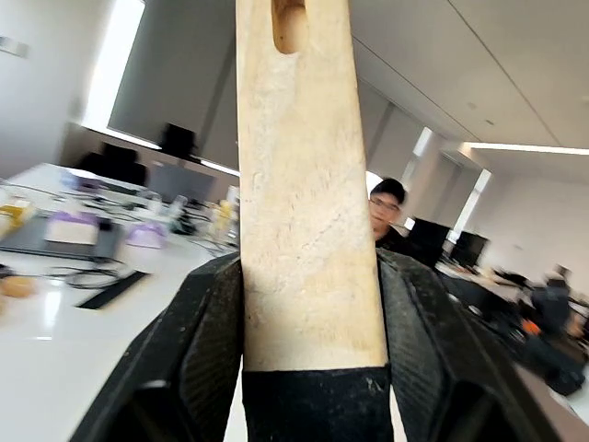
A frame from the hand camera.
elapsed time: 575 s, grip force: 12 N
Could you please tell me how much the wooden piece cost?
I'm sorry, but the price can't be told from the photo.
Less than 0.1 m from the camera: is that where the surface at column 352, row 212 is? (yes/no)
Yes
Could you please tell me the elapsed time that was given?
The elapsed time given is 575 s.
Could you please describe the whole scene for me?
Two dark gripper fingers hold a pale wooden piece with a black lower end and a slot near the top. Behind it is a bright office-like room with a white table on the left that is cluttered with cables and other items. A person with glasses and dark hair is partly visible in the background, near some dark monitors.
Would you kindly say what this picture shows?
It shows a gripper holding a light wooden piece upright in a bright room with cluttered tables and a person in the background.
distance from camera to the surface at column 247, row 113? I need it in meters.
0.087 m
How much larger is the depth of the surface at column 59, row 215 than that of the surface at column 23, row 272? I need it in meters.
0.148 m
